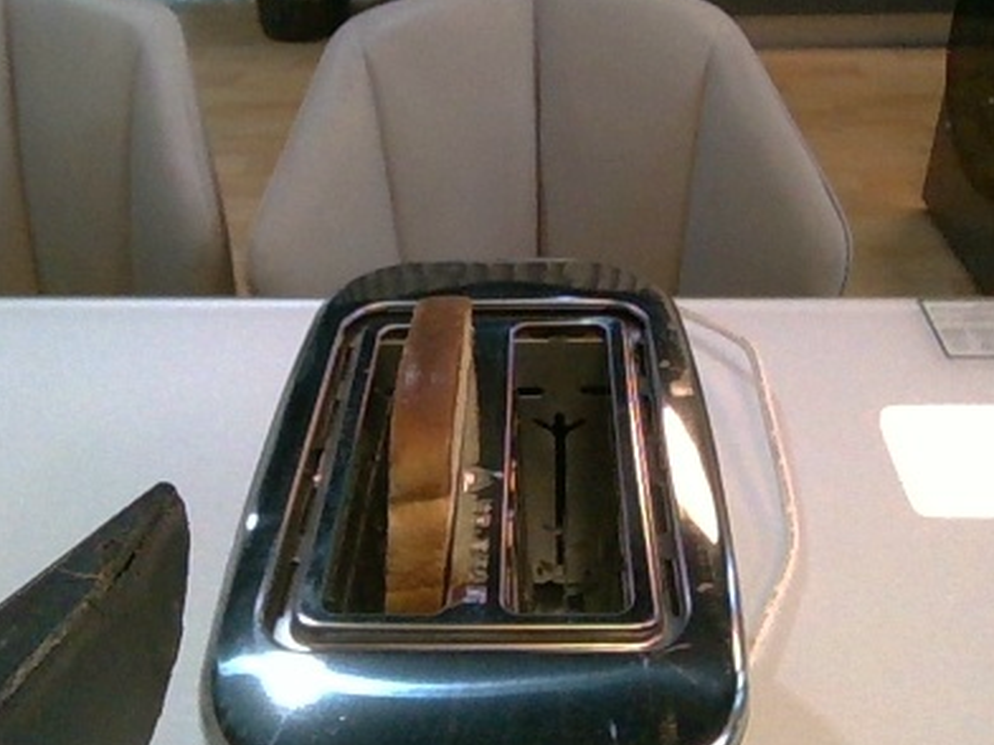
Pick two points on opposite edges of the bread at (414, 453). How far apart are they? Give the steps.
Actual span ≈ 2.1 cm
Endpoints: (389, 451), (460, 458)
Span in pixels = √((460 - 389)² + (458 - 451)²) = 71 px
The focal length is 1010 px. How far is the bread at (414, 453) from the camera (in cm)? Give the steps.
Distance = focal length · actual span / span in pixels = 1010 · 2.1 / 71 = 29.9 cm
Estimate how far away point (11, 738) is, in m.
0.070
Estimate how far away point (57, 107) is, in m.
0.941
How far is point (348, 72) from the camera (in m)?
0.861
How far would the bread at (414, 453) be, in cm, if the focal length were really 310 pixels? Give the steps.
Distance = focal length · actual span / span in pixels = 310 · 2.1 / 71 = 9.2 cm
